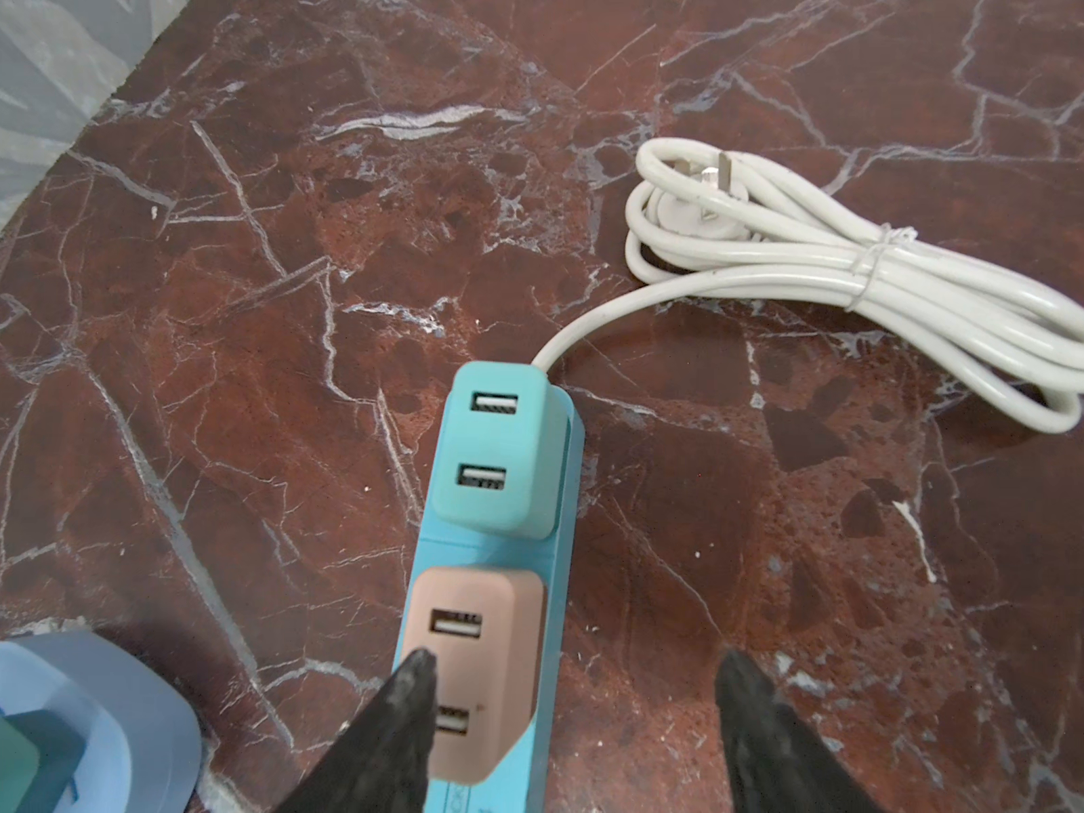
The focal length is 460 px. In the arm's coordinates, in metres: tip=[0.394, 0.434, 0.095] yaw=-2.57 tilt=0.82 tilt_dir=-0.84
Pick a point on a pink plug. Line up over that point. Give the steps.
Pink plug: pixel (493, 585)
Spot straight below the gripper: (601, 632)
Offset right in the picture ≈ -0.017 m
Offset up in the picture ≈ 0.016 m
Picture right, in the arm's axes = (cos(yaw), sin(yaw)) = (cos(-2.57), sin(-2.57)) = (-0.841, -0.541)
Picture up, in the arm's axes = (-sin(yaw), cos(yaw)) = (0.541, -0.841)
Move = offset right * picture right + offset up * picture up = -0.017 * (-0.841, -0.541) + 0.016 * (0.541, -0.841) = (0.023, -0.004) m
Goal = tip + move = (0.394, 0.434) + (0.023, -0.004) = (0.417, 0.430) m
Length of the move = sqrt(0.023^2 + (-0.004)^2) = 0.023 m
Lined up before moving (within 0.02 m)? 0.023 >= 0.02, so no
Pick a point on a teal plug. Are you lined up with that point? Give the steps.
Teal plug: pixel (493, 451)
Spot straight below the gripper: (601, 632)
Offset right in the picture ≈ -0.018 m
Offset up in the picture ≈ 0.045 m
Picture right, in the arm's axes = (cos(yaw), sin(yaw)) = (cos(-2.57), sin(-2.57)) = (-0.841, -0.541)
Picture up, in the arm's axes = (-sin(yaw), cos(yaw)) = (0.541, -0.841)
Move = offset right * picture right + offset up * picture up = -0.018 * (-0.841, -0.541) + 0.045 * (0.541, -0.841) = (0.039, -0.028) m
Goal = tip + move = (0.394, 0.434) + (0.039, -0.028) = (0.433, 0.406) m
Length of the move = sqrt(0.039^2 + (-0.028)^2) = 0.048 m
Lined up (within 0.02 m)? 0.048 >= 0.02, so no
